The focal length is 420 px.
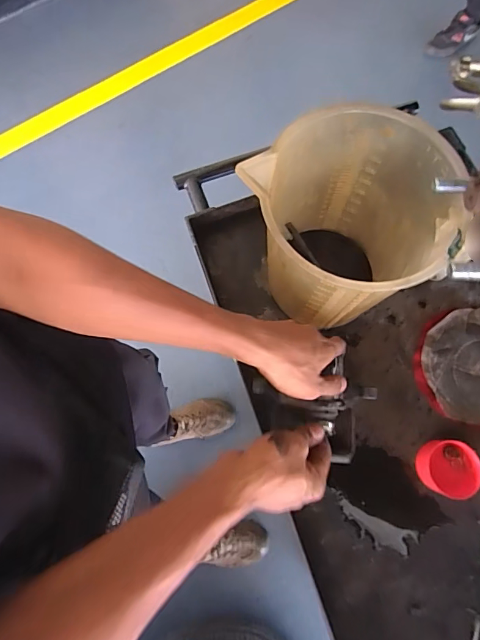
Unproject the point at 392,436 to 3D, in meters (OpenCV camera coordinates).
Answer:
(0.210, 0.155, 0.584)

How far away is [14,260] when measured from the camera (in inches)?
12.91

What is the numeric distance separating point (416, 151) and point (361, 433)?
379 millimetres

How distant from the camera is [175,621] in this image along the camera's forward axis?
1.283 m

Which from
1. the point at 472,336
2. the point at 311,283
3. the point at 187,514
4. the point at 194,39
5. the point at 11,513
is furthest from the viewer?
the point at 194,39

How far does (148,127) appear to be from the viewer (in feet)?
5.482

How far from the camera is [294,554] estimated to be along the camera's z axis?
1306 mm

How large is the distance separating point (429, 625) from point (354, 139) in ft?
1.914

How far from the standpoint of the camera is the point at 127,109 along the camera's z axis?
1.691m

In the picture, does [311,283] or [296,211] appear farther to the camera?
[296,211]

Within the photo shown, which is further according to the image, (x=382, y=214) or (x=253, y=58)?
(x=253, y=58)

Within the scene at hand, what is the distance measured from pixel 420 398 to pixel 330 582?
0.264 m

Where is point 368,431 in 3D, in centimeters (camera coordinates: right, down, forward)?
(18.0, 15.1, 59.5)

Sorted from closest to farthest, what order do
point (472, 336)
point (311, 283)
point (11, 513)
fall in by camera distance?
point (11, 513) < point (311, 283) < point (472, 336)

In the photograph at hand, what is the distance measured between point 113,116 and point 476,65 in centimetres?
163.8

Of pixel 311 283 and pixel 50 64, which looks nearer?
pixel 311 283

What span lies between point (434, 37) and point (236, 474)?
7.077ft

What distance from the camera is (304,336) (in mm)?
441

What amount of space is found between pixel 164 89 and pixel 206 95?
0.616 ft

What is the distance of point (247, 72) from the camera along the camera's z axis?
1.926m

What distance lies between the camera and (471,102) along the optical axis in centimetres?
33.5

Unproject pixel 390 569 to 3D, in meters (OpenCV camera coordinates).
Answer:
(0.191, 0.311, 0.559)

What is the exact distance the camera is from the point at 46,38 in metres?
1.862
